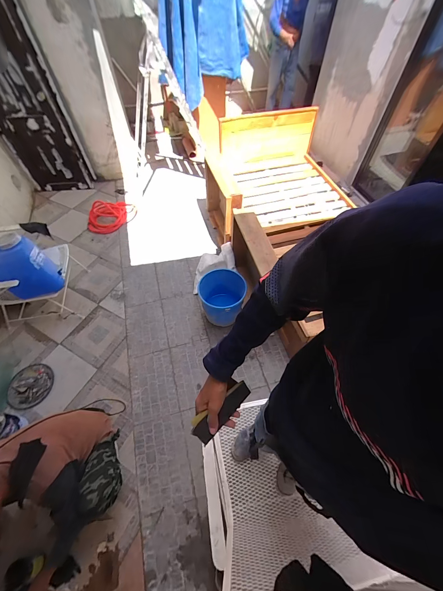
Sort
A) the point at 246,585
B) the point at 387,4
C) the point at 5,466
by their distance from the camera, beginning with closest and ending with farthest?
the point at 246,585, the point at 5,466, the point at 387,4

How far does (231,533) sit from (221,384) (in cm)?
80.2

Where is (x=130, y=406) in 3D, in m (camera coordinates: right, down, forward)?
(-0.574, 0.699, 1.552)

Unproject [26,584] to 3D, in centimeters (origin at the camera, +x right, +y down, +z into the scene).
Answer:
(-84.2, 124.7, 106.2)

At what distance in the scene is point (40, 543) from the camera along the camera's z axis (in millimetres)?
1162

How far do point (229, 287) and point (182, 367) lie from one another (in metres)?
0.642

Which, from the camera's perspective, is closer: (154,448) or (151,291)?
(154,448)

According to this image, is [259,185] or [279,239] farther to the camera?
[259,185]

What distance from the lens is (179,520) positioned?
125.4 cm

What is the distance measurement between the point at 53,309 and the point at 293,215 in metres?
2.106

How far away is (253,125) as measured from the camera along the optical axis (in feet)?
6.867

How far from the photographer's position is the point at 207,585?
1119mm

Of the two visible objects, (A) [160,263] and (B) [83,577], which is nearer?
(B) [83,577]

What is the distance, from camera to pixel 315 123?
2240mm

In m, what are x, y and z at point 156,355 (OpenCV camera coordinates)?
(-0.459, 0.425, 1.751)

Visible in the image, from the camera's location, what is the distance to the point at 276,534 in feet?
2.968

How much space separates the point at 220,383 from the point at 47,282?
157.8 centimetres

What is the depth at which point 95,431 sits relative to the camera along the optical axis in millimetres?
1233

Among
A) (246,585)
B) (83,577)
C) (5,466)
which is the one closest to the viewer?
(246,585)

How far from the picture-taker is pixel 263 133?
2.141 m

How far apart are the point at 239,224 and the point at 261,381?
1.042 metres

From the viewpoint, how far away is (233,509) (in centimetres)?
96.6

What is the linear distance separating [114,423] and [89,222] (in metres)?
1.895
